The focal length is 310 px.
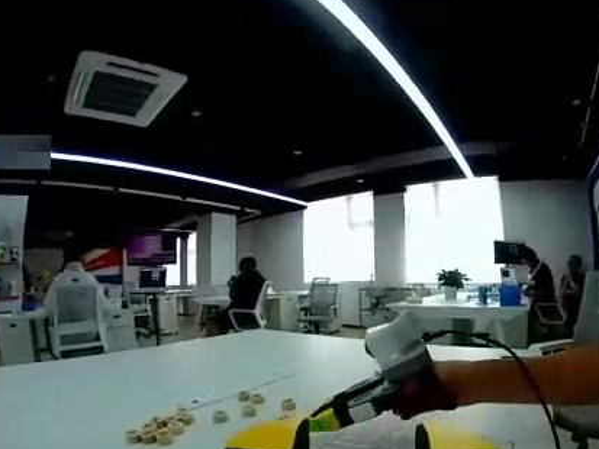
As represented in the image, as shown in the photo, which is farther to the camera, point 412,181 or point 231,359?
point 412,181

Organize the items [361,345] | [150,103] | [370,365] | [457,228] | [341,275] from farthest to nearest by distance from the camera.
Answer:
[341,275] > [457,228] > [150,103] > [361,345] > [370,365]

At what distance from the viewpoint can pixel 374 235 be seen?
17.945 ft

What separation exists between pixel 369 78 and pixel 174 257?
2.77 meters

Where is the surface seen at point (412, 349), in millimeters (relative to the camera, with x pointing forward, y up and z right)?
(324, -147, 133)

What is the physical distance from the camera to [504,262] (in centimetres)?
373.4

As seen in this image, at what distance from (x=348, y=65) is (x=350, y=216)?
366.6 centimetres

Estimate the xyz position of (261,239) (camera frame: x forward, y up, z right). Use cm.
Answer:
(691.6, -32.8, -85.0)

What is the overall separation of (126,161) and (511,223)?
18.831 feet

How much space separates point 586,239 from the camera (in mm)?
3105

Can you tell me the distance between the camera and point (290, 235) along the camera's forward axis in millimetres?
6477

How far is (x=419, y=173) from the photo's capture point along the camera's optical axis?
4970mm

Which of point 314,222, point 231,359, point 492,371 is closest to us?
point 492,371

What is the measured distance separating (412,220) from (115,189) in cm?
542.8

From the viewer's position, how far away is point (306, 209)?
6.58m

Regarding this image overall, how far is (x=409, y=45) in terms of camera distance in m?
2.15

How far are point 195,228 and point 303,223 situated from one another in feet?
8.48

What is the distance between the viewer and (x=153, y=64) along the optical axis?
6.178 ft

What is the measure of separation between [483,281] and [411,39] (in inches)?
145.21

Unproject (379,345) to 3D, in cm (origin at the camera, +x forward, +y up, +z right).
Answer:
(33.9, -14.5, 9.4)

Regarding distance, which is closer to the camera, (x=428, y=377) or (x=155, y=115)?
(x=428, y=377)

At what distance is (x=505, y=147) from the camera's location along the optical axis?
11.959 ft
